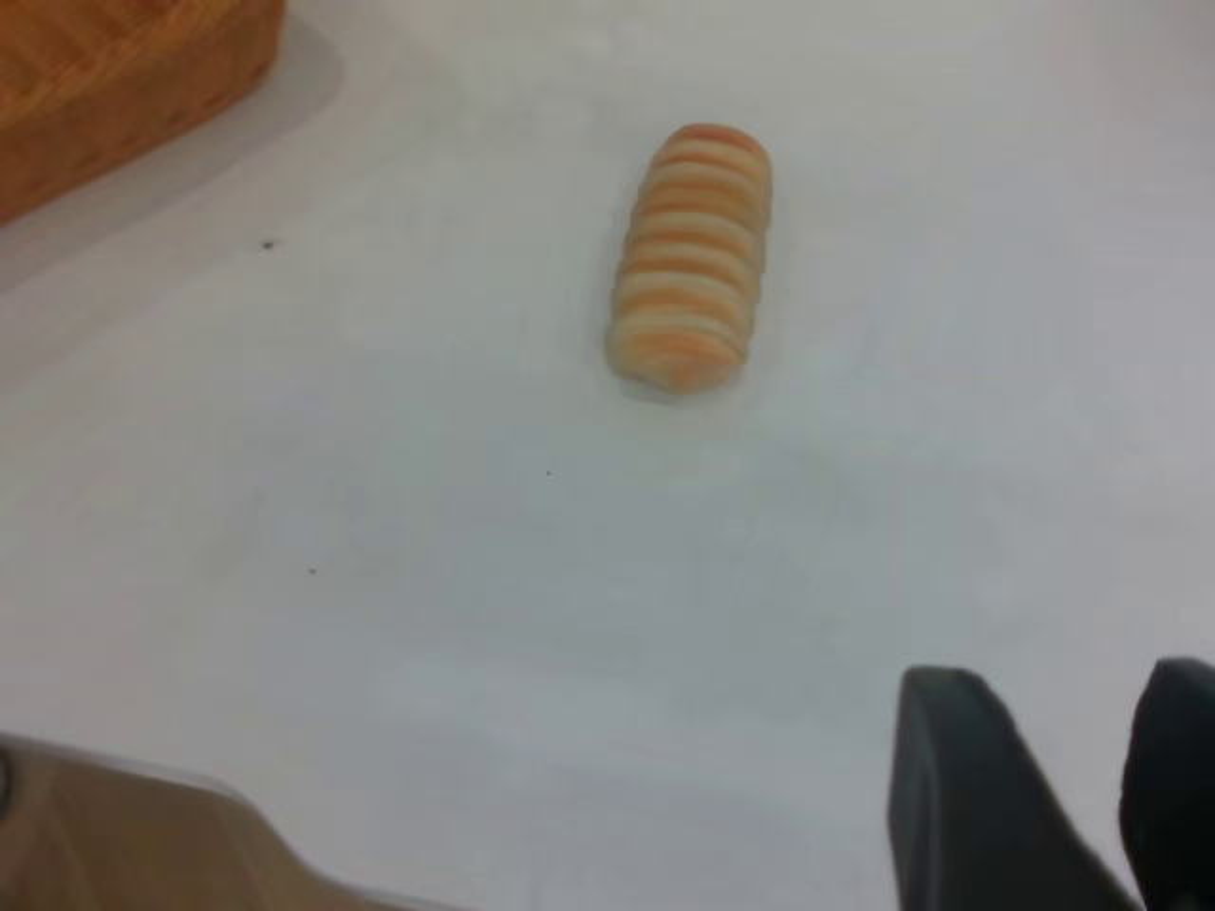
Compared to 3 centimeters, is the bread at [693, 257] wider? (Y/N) Y.
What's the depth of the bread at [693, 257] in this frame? Roughly 0.501 meters.
